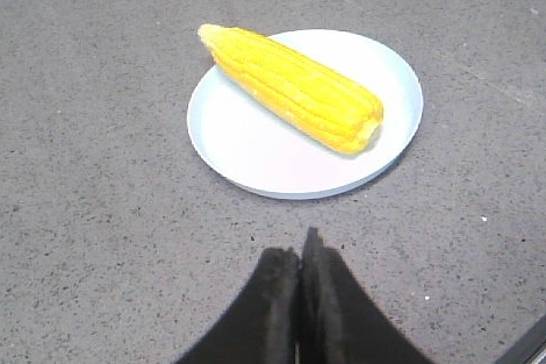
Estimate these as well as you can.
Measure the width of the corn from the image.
4.7cm
